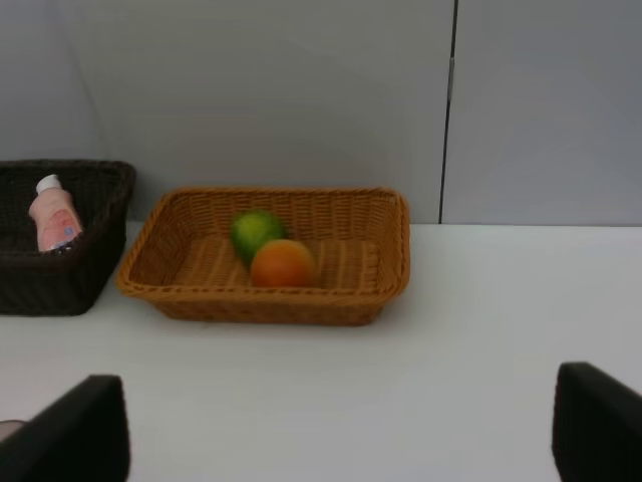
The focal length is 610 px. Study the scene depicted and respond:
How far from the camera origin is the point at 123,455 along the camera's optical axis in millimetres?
117

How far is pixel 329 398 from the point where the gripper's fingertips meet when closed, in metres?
0.451

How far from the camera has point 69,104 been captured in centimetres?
72.0

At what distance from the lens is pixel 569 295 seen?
2.128ft

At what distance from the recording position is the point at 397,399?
0.553 m

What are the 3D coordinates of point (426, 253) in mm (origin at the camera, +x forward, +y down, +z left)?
(718, 13, -122)

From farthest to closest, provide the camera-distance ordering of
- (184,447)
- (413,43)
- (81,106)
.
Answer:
(81,106) → (413,43) → (184,447)

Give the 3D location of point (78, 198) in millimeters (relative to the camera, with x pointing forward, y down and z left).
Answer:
(766, -55, 304)

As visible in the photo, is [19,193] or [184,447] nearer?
[184,447]

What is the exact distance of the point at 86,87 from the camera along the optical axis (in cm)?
70.3

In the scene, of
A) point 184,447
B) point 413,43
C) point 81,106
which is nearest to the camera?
point 184,447

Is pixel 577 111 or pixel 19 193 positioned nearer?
pixel 577 111

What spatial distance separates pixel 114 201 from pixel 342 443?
0.359 metres

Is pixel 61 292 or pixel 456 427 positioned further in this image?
pixel 61 292

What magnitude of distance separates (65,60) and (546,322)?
58.7cm

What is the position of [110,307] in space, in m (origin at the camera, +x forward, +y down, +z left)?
(0.671, 0.071, 0.232)

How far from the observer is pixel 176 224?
28.76 inches

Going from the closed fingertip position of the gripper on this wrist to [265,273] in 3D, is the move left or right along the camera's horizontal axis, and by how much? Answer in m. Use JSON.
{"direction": "left", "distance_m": 0.061}

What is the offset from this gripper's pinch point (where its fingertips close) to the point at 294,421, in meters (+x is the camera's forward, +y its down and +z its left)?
(0.419, 0.127, 0.028)

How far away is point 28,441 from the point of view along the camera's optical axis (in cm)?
9.2

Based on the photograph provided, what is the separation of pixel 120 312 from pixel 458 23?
1.515ft

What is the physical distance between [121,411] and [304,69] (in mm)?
587

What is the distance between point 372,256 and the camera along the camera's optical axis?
0.708 m

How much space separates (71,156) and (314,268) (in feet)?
1.164

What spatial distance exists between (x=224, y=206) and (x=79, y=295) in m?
0.192

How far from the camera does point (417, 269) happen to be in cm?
69.6

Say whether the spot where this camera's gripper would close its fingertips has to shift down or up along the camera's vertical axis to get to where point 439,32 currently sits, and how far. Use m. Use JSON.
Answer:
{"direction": "up", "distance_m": 0.242}
